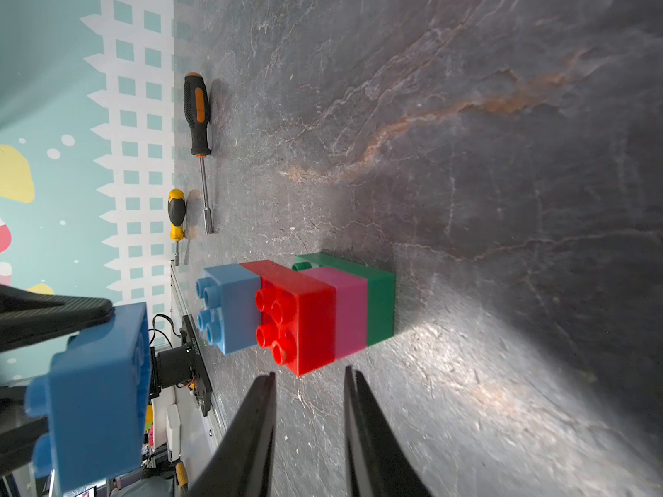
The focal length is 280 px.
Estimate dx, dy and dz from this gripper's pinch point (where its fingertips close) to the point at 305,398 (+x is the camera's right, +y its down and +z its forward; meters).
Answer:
(-0.017, 0.061, 0.124)

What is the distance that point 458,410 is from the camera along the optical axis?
4.84 inches

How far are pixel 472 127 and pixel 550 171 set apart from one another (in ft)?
0.097

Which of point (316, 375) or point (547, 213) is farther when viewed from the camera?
point (316, 375)

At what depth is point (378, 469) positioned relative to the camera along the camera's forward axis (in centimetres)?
6.3

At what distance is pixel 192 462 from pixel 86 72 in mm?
821

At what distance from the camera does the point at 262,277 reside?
130 millimetres

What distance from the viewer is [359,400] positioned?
8.3 cm

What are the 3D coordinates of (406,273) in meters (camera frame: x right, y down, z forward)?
(0.035, 0.011, 0.136)

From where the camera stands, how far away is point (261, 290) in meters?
0.122

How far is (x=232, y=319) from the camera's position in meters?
0.124

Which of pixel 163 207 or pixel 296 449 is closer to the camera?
pixel 296 449

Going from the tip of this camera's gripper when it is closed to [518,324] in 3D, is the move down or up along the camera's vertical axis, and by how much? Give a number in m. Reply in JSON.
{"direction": "up", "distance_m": 0.024}

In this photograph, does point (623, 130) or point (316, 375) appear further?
point (316, 375)

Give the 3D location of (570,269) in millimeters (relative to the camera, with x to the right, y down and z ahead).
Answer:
(71, 6, 92)

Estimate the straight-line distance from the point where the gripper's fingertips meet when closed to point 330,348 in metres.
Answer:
0.027

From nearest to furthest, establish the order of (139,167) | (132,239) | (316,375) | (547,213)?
1. (547,213)
2. (316,375)
3. (139,167)
4. (132,239)

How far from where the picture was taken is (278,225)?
23.1 centimetres

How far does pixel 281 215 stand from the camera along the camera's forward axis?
0.226 meters

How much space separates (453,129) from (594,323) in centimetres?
7.4

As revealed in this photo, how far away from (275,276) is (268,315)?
0.056 ft

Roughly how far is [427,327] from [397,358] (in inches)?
1.00

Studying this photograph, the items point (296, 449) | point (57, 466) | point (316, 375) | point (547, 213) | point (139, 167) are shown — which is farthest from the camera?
point (139, 167)

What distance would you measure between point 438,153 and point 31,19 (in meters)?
0.706

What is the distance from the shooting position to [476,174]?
0.109 meters

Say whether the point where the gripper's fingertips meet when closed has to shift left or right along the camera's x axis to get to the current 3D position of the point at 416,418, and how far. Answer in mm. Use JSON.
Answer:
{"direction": "right", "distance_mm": 44}

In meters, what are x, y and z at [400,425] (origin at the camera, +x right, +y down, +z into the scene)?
(0.034, 0.084, 0.148)
